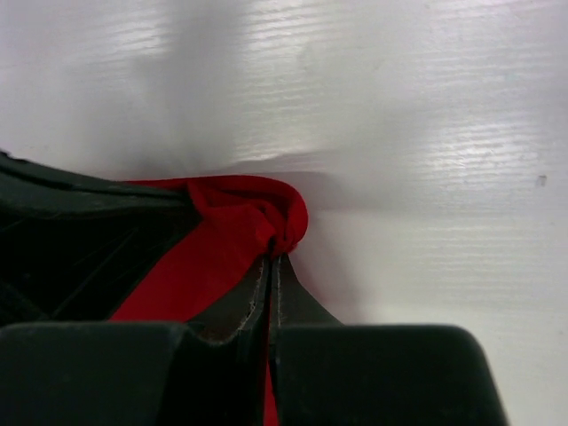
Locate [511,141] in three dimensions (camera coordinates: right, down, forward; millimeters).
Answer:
(90, -30, 139)

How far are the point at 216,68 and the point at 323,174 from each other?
2.63 inches

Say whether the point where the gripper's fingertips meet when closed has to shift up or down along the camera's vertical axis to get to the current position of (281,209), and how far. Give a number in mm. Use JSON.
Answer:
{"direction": "up", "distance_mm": 22}

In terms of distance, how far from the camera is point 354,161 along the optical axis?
158 millimetres

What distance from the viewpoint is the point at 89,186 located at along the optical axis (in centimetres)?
13.9

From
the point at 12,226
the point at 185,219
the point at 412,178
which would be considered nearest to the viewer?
the point at 12,226

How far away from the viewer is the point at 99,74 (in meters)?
0.167

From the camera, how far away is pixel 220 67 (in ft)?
0.499

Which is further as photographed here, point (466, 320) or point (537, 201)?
point (466, 320)

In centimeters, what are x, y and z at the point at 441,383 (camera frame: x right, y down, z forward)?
(1.4, 1.5, 3.0)

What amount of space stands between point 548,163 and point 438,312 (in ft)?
0.297

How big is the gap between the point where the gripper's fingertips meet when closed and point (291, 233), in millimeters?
14

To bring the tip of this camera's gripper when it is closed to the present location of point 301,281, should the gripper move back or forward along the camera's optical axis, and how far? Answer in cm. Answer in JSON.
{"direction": "forward", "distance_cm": 5.0}

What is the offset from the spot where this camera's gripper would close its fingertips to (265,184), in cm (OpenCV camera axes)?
(-0.5, -3.5, 2.3)

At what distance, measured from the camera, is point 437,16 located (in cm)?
12.5

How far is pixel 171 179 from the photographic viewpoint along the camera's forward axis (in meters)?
0.186

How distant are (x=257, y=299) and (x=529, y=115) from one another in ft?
0.408

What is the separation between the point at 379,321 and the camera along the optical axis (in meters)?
0.200

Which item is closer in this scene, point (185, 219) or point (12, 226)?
point (12, 226)

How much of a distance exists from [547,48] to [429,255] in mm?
95

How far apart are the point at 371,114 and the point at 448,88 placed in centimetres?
3.1

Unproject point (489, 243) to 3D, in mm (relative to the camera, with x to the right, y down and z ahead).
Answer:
(95, 13, 162)

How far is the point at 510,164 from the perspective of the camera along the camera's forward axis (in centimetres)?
14.3

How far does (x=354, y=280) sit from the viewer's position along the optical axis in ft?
0.625

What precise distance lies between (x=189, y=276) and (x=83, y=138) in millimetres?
96

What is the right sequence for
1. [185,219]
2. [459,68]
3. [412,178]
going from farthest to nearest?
1. [185,219]
2. [412,178]
3. [459,68]

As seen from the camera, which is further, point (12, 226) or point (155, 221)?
point (155, 221)
